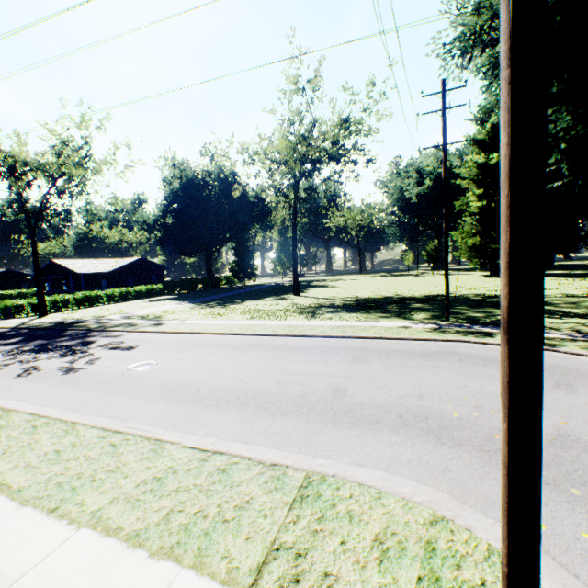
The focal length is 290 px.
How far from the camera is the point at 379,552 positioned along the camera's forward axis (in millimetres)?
3422

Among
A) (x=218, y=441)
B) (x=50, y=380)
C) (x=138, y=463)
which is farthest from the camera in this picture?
(x=50, y=380)

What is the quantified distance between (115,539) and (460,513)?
4.59 metres

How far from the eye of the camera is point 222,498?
440cm

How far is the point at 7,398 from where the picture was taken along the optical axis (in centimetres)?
917

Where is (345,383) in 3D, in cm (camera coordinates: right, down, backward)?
(150, 258, -848)

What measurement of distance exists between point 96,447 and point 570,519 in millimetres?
7845

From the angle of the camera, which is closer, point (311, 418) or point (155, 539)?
point (155, 539)

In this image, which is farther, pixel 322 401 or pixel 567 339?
pixel 567 339

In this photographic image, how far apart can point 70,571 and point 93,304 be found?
41.6 metres

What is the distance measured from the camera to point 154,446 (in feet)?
19.2

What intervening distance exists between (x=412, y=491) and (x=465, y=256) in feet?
152

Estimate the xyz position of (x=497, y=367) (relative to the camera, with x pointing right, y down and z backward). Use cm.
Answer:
(611, 222, -883)

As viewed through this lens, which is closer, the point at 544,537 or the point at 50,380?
the point at 544,537

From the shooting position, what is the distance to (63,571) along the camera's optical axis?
3.46 meters

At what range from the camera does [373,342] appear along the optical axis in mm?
12586

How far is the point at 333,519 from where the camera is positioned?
3906 mm

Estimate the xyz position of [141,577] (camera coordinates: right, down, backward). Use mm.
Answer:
(-1736, 3216, -3336)

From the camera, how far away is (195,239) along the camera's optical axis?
49.3m

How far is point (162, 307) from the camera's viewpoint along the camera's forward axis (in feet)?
103

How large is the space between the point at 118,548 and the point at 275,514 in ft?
6.55

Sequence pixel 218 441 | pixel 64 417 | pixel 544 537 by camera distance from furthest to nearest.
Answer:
pixel 64 417 → pixel 218 441 → pixel 544 537

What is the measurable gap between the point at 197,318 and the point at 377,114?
24.5 metres
